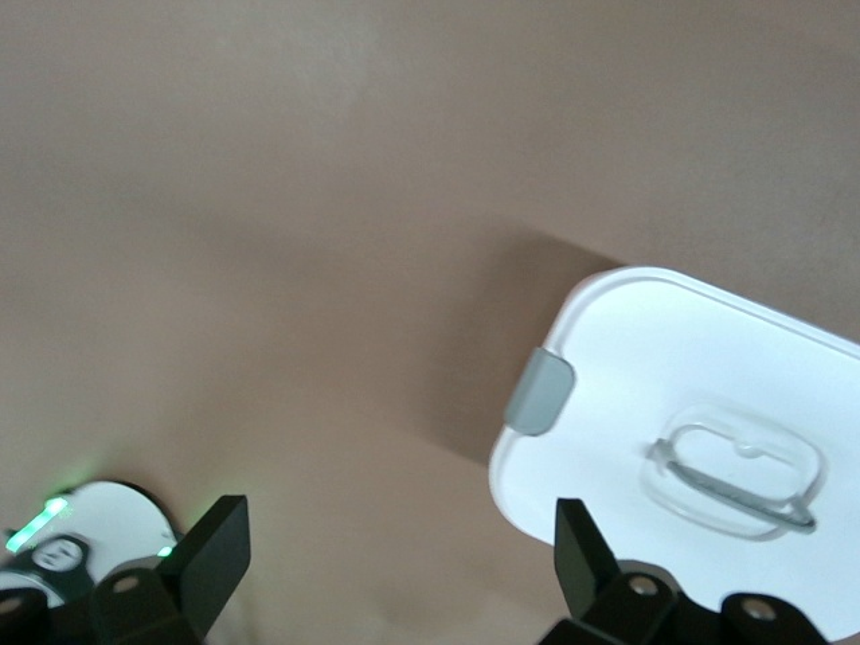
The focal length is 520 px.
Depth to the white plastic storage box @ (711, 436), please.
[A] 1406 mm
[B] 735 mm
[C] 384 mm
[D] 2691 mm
C

